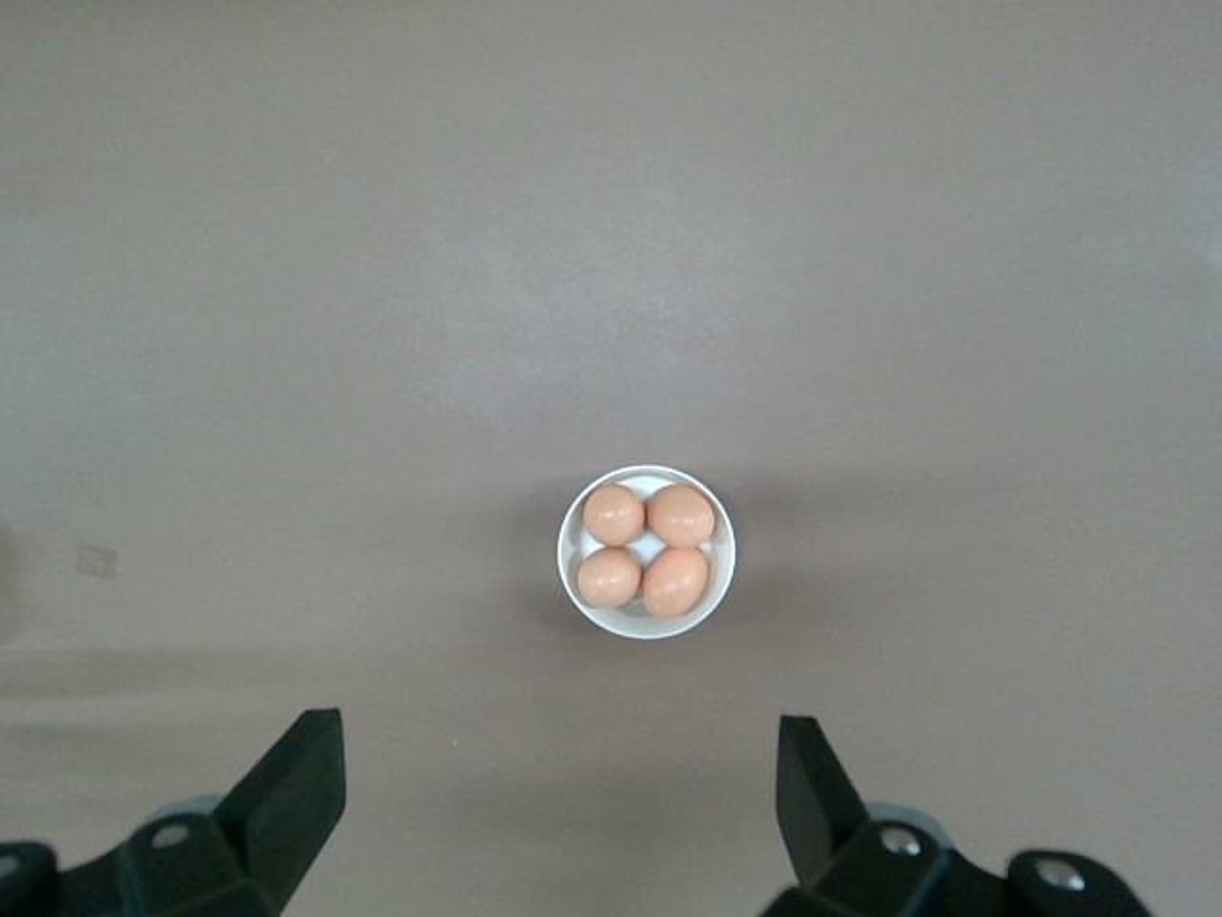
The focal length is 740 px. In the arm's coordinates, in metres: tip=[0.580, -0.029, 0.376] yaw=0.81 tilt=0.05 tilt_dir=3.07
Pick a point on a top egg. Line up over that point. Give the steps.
Top egg: pixel (613, 514)
Spot straight below the gripper: (610, 513)
Gap right in the image ≈ 0.003 m
Gap up in the image ≈ -0.001 m
Image right, in the arm's axes = (cos(yaw), sin(yaw)) = (cos(0.81), sin(0.81)) = (0.689, 0.724)
Image up, in the arm's axes = (-sin(yaw), cos(yaw)) = (-0.724, 0.689)
Move = gap right · image right + gap up · image up = 0.003 · (0.689, 0.724) + (-0.001) · (-0.724, 0.689) = (0.003, 0.001) m
Goal = tip + move = (0.580, -0.029) + (0.003, 0.001) = (0.583, -0.028) m
Distance to move = √(0.003² + 0.001²) = 0.003 m
Lined up before moving (within 0.02 m)? 0.003 < 0.02, so yes
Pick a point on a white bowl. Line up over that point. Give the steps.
White bowl: pixel (634, 621)
Spot straight below the gripper: (610, 513)
Gap right in the image ≈ 0.016 m
Gap up in the image ≈ -0.077 m
Image right, in the arm's axes = (cos(yaw), sin(yaw)) = (cos(0.81), sin(0.81)) = (0.689, 0.724)
Image up, in the arm's axes = (-sin(yaw), cos(yaw)) = (-0.724, 0.689)
Move = gap right · image right + gap up · image up = 0.016 · (0.689, 0.724) + (-0.077) · (-0.724, 0.689) = (0.067, -0.041) m
Goal = tip + move = (0.580, -0.029) + (0.067, -0.041) = (0.647, -0.070) m
Distance to move = √(0.067² + (-0.041)²) = 0.079 m
Lined up before moving (within 0.02 m)? 0.079 ≥ 0.02, so no
